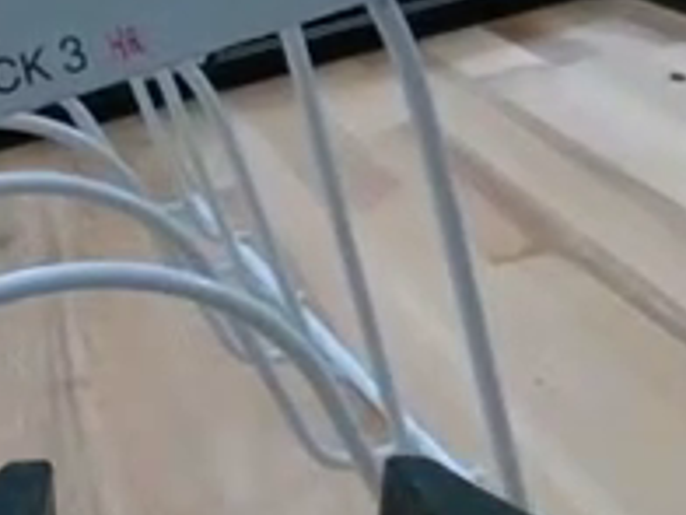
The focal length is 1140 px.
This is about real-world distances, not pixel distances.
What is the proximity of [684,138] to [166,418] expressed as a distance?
11.75 inches

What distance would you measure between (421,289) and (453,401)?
85mm

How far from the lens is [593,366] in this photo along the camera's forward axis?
0.420 m

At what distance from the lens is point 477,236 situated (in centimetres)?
52.2

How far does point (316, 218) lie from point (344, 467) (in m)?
0.202

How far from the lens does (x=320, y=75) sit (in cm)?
77.3

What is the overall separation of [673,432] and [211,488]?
148 mm

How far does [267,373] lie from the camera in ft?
1.439

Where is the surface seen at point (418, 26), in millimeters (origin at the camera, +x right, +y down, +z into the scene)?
(46, -155, 801)

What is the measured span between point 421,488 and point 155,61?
122mm

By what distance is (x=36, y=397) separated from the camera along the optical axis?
17.59 inches

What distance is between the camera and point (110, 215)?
601mm

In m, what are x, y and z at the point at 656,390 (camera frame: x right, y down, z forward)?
(0.101, 0.045, 0.401)

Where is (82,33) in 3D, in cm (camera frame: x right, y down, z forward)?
(-4.5, -3.9, 19.5)

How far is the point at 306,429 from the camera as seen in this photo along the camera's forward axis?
0.405m

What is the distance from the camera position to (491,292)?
475 millimetres

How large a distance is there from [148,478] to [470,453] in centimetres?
10.9

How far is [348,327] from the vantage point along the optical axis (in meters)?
0.466
